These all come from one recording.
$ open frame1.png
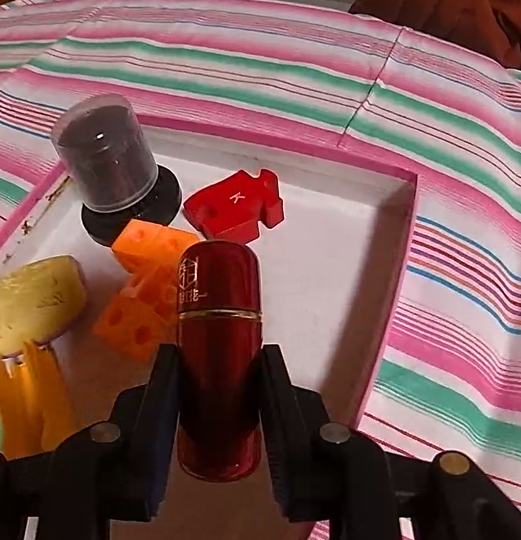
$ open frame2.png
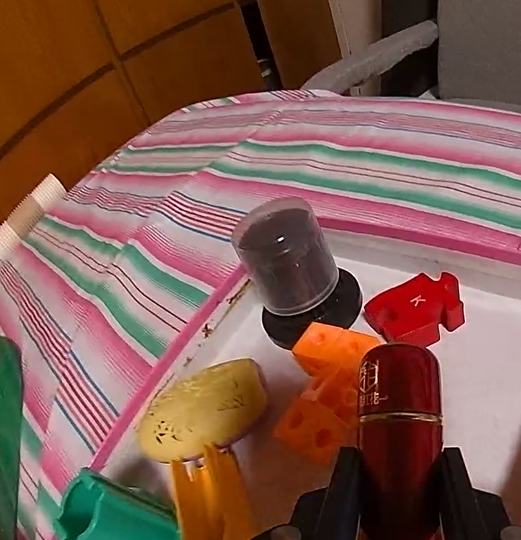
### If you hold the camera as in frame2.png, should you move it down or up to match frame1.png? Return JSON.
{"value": "down"}

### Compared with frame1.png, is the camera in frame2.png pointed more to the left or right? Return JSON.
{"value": "left"}

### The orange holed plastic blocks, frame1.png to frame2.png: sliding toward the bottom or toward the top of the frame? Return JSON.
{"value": "toward the bottom"}

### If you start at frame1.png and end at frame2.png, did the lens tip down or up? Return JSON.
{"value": "up"}

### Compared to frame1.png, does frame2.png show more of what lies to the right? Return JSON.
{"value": "no"}

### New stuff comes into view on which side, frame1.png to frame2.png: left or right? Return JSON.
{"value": "left"}

